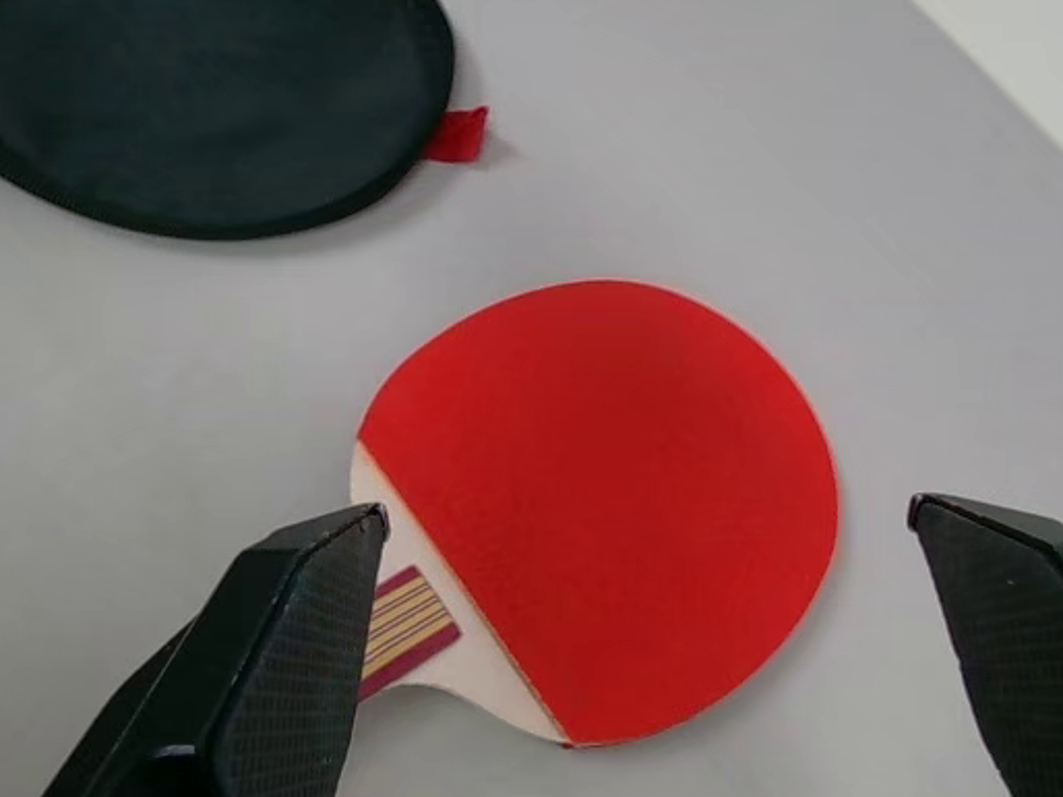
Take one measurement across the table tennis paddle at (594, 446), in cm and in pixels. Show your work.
True span ≈ 16.0 cm
Edge pixels: (594, 282), (594, 744)
Span in the image = 744 - 282 = 462 px
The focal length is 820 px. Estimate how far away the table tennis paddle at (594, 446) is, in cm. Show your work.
Depth = focal length * true span / span in the image = 820 * 16.0 / 462 = 28.4 cm
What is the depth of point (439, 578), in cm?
24.4
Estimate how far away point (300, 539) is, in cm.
8.8
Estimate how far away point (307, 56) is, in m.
0.317
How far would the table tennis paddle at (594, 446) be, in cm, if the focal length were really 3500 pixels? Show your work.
Depth = focal length * true span / span in the image = 3500 * 16.0 / 462 = 121.2 cm
